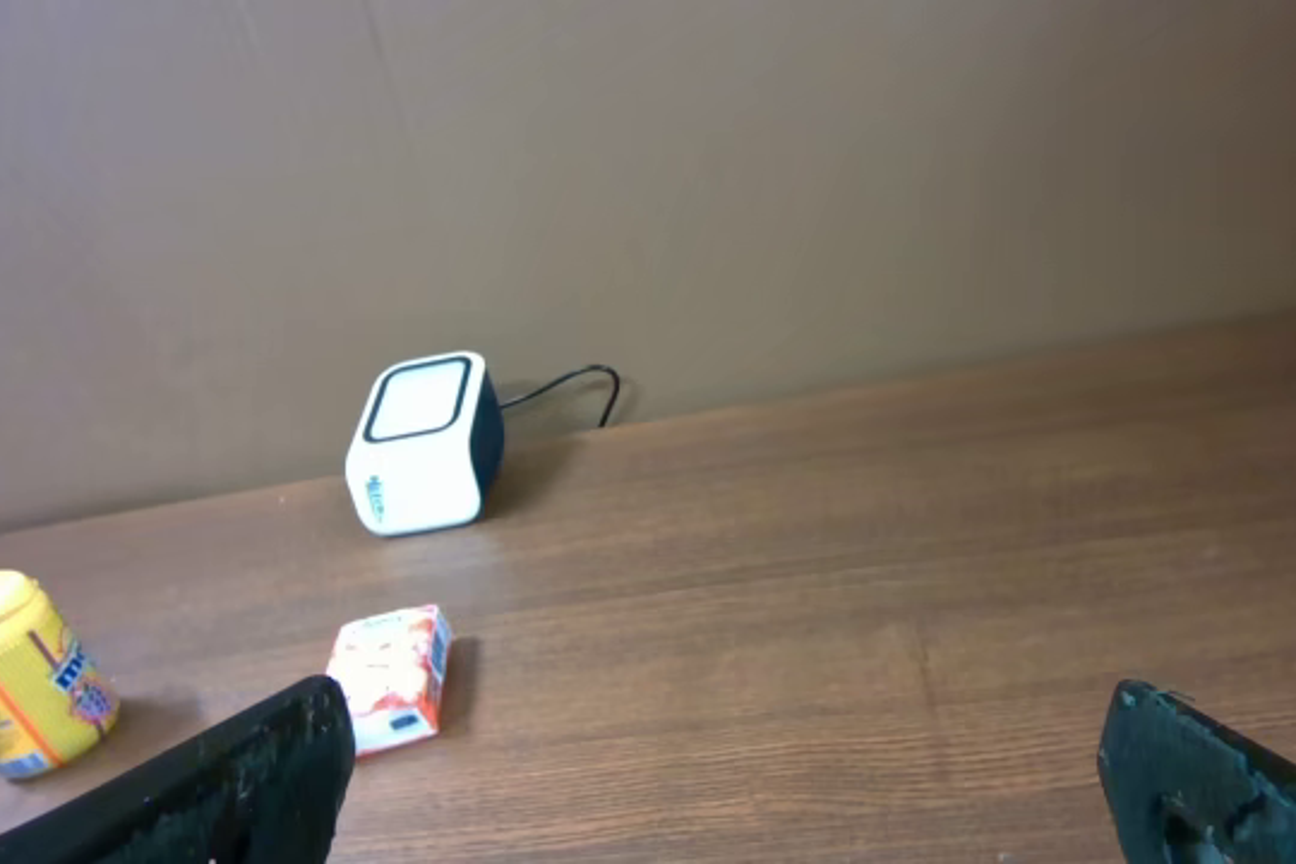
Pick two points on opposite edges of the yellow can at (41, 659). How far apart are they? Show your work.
Real size ≈ 9.0 cm
Edges: (41, 771), (42, 589)
Size in the image = √((42 - 41)² + (771 - 589)²) = 182 px
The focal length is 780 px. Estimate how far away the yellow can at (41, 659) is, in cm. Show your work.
Distance = focal length · real size / size in the image = 780 · 9.0 / 182 = 38.6 cm
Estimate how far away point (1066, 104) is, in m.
0.55
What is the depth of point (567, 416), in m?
0.66
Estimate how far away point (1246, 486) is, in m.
0.42
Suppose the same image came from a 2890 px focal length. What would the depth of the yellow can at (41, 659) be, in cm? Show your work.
Distance = focal length · real size / size in the image = 2890 · 9.0 / 182 = 142.9 cm
